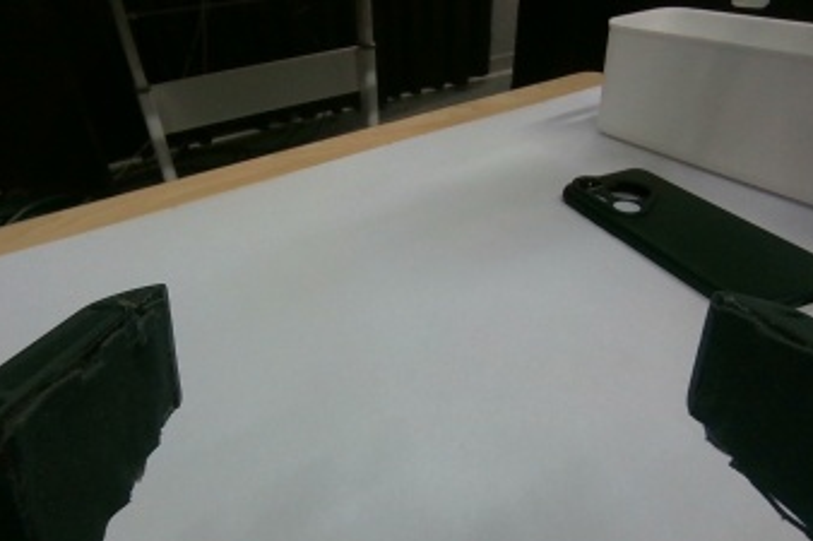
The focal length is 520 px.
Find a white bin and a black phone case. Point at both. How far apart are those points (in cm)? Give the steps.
White bin: at (754, 97), depth ≈ 36.0 cm
Black phone case: at (705, 246), depth ≈ 31.3 cm
Offset across the image ≈ 12.5 cm
Depth offset = 36.0 - 31.3 = 4.7 cm
Total distance = √(offset across the image² + depth offset²) = √(12.5² + 4.7²) = 13.4 cm
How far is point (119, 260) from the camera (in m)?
0.34
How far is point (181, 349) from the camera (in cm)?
27.5
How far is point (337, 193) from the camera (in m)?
0.41
